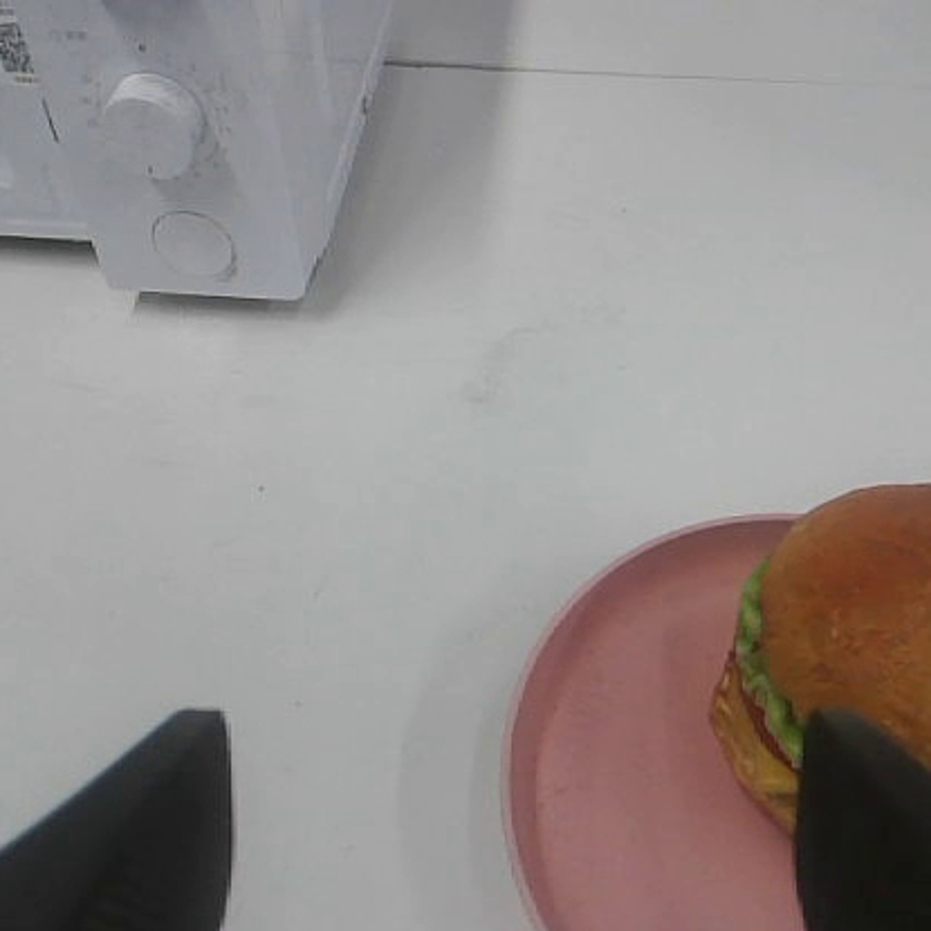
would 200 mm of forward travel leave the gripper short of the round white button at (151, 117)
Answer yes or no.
yes

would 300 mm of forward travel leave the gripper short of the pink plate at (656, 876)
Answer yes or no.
no

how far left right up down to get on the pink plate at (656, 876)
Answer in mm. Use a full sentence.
For a straight-on approach to the pink plate at (656, 876), shift the end effector 45 mm to the right and 159 mm down.

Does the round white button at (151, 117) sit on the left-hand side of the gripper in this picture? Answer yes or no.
yes

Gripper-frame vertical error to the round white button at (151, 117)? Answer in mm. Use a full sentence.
For the arm to point straight at the round white button at (151, 117), its up/down shift in the gripper's own frame is 53 mm up.

